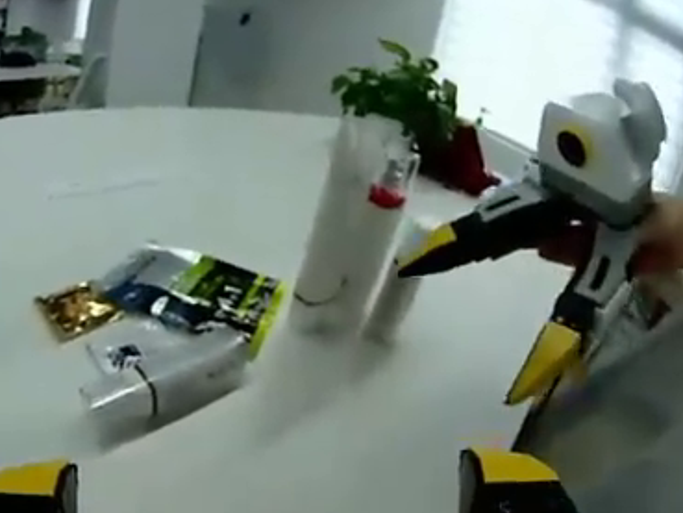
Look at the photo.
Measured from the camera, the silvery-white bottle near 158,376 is twenty-two centimetres away.
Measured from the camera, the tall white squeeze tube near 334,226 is thirty centimetres away.
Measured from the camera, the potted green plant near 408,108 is ninety-eight centimetres away.
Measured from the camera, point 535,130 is two hundred eighteen centimetres away.
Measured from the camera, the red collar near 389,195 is thirty-three centimetres away.
